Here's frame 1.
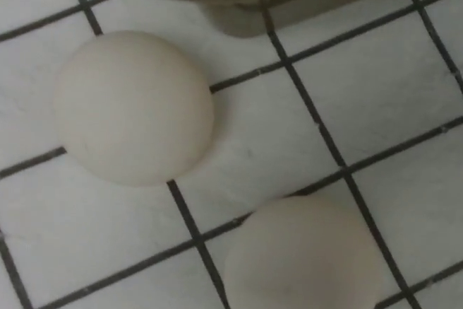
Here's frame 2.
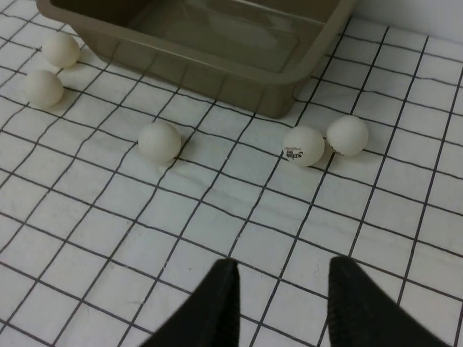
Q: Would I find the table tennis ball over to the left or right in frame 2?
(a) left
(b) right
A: (b) right
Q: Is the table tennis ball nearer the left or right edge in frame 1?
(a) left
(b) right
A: (a) left
